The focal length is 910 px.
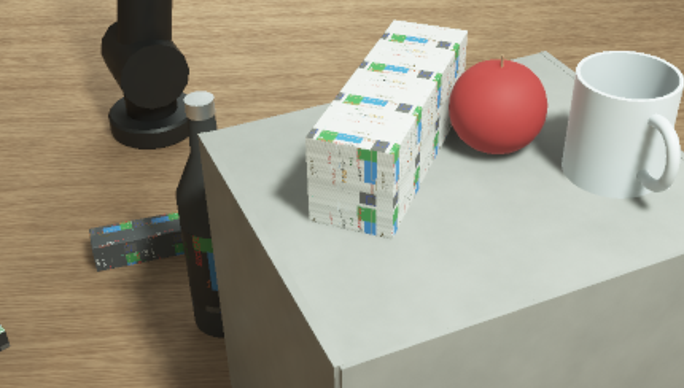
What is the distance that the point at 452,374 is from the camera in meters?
0.632

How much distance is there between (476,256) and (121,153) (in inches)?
33.31

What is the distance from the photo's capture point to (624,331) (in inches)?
27.22

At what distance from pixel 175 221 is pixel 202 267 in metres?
0.194

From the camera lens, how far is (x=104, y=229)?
1169mm

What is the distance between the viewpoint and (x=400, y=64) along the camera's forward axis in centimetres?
74.6

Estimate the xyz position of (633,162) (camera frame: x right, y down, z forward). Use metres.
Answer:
(0.226, -0.024, 0.703)

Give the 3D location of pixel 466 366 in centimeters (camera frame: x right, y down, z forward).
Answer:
(8.7, 12.1, 63.4)

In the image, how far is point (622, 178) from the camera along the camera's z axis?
0.712 m

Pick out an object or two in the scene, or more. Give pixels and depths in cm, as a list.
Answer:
- mug [624,129]: 68.6 cm

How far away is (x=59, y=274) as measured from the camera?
1161mm

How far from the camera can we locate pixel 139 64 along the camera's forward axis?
1.312 meters

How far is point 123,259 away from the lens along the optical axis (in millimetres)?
1164
